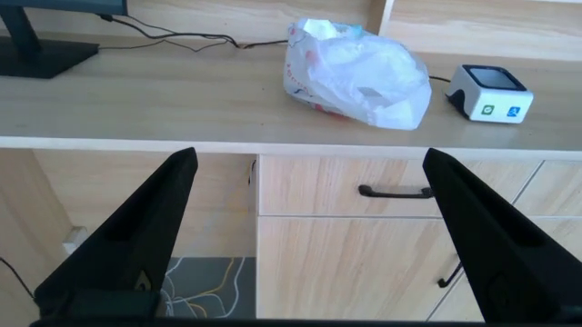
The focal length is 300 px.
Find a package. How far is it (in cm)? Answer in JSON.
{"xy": [355, 74], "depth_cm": 38.2}
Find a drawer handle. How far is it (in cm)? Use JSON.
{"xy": [366, 192], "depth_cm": 48.6}
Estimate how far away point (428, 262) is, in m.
0.643
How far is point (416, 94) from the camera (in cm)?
40.2
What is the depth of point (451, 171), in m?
0.116
